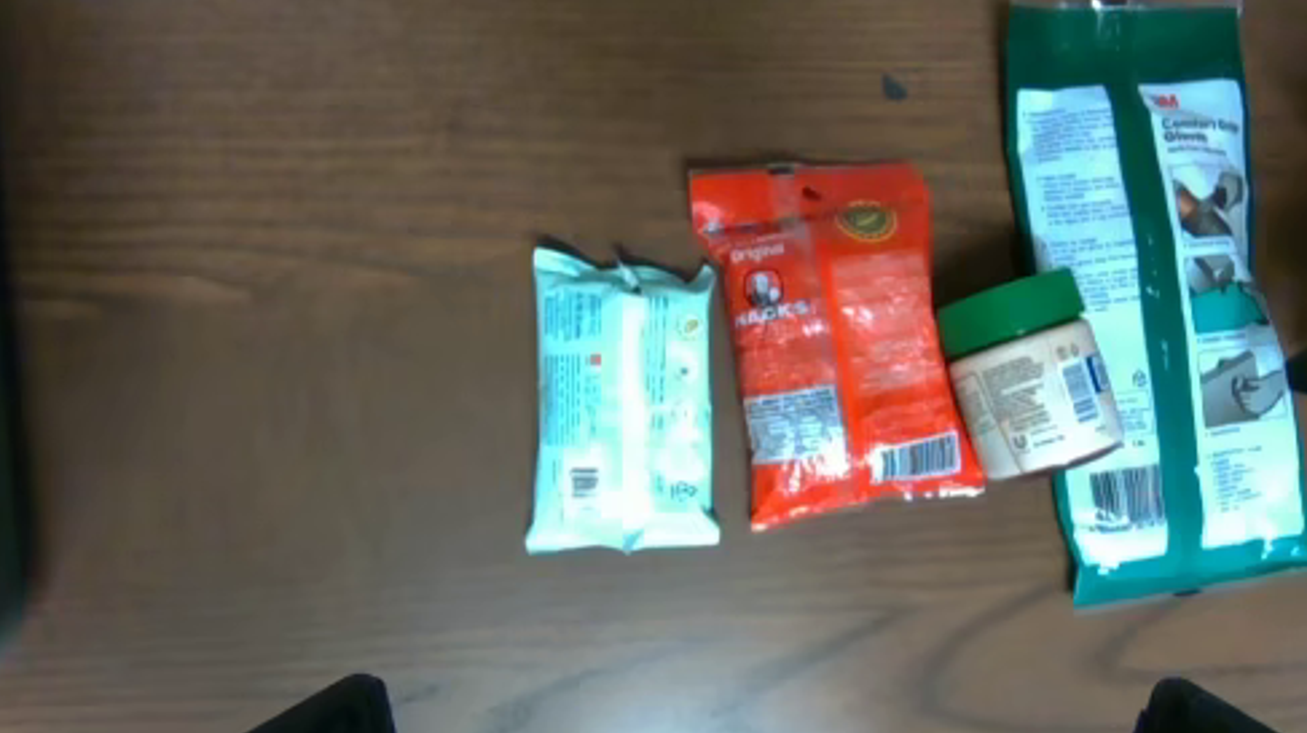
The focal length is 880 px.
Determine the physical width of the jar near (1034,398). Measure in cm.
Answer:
6.1 centimetres
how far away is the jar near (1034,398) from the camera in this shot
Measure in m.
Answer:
0.373 metres
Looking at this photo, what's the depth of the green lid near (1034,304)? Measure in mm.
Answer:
374 millimetres
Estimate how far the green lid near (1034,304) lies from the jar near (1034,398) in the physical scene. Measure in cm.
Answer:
4.0 centimetres
